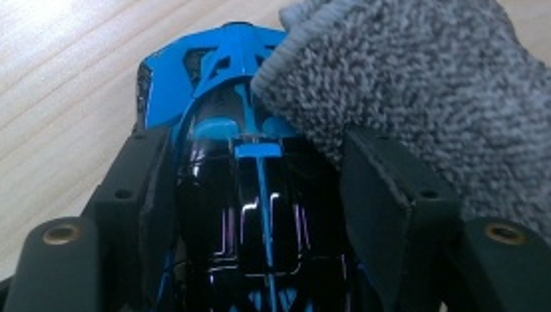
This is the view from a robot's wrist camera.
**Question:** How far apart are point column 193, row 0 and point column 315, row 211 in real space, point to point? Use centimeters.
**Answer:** around 12.0 centimeters

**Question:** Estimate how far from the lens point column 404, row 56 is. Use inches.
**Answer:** around 4.5 inches

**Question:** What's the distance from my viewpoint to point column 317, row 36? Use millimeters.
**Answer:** around 103 millimeters

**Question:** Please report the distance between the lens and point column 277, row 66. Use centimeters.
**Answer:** around 9.8 centimeters

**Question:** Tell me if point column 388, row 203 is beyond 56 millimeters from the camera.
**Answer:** yep

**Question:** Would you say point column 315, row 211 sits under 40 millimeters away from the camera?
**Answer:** nope

